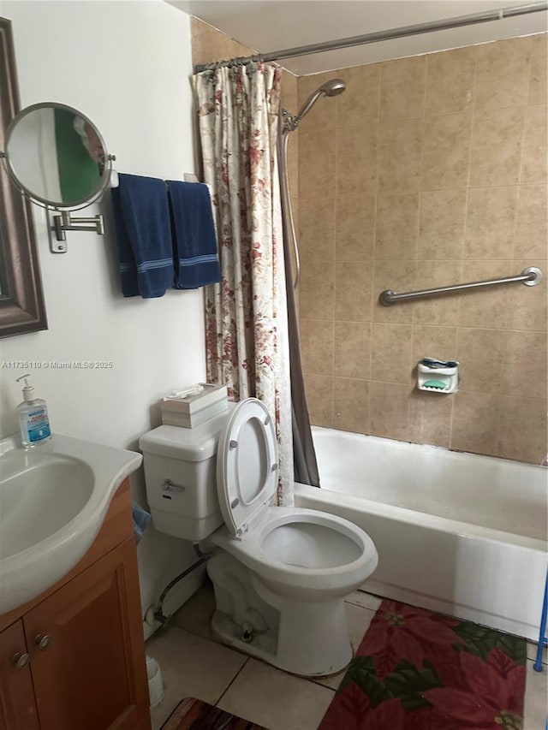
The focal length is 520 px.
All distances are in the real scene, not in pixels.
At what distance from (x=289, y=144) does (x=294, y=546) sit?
6.55 ft

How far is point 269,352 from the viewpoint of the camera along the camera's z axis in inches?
81.0

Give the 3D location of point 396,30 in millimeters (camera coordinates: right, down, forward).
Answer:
(405, -1104, 1729)

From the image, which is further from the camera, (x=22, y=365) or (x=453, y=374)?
(x=453, y=374)

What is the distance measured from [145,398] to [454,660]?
1.44 metres

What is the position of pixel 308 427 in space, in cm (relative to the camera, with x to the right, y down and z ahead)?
(16, 28, 235)

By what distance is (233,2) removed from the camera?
6.06 feet

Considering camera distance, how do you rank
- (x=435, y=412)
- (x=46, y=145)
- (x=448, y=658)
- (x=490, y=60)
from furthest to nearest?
(x=435, y=412), (x=490, y=60), (x=448, y=658), (x=46, y=145)

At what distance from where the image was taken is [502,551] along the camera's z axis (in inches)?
74.3

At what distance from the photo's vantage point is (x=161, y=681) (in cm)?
175

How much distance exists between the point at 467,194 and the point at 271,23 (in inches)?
44.7

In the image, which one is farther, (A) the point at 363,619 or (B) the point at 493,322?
(B) the point at 493,322

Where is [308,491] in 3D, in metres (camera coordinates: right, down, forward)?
(0.15, 0.55, 2.28)

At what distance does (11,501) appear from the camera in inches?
48.7

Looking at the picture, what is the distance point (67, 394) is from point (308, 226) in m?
1.73

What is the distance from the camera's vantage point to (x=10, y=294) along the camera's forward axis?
1360 mm

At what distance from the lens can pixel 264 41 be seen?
2244 mm

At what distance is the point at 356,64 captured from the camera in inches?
100

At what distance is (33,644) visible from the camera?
1.08m

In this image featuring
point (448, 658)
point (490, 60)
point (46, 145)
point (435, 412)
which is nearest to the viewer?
point (46, 145)

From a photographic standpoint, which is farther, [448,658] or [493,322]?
[493,322]

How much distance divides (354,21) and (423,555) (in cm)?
212

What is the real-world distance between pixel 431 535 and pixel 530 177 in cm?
160
